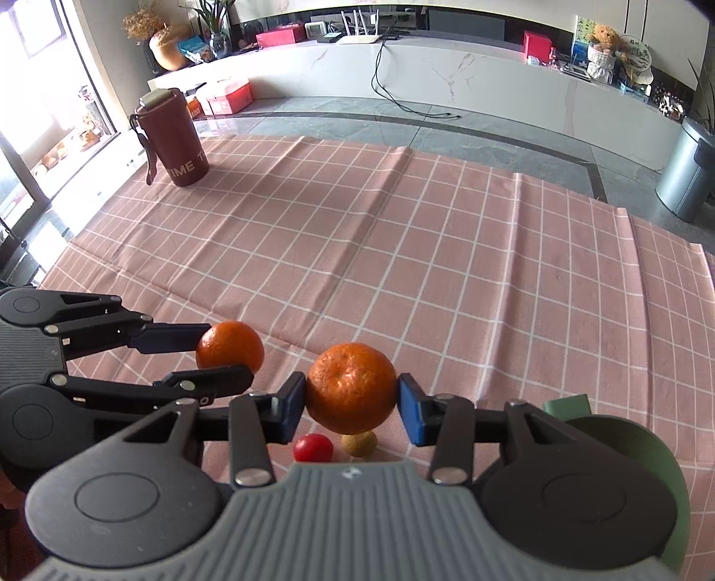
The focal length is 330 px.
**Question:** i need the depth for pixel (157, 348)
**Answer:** 163 millimeters

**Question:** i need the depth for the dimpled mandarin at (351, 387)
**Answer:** 122 millimeters

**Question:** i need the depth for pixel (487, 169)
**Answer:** 410 millimeters

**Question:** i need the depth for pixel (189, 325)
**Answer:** 178 millimeters

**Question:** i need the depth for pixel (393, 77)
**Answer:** 1307 millimeters

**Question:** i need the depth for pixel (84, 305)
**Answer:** 139 millimeters

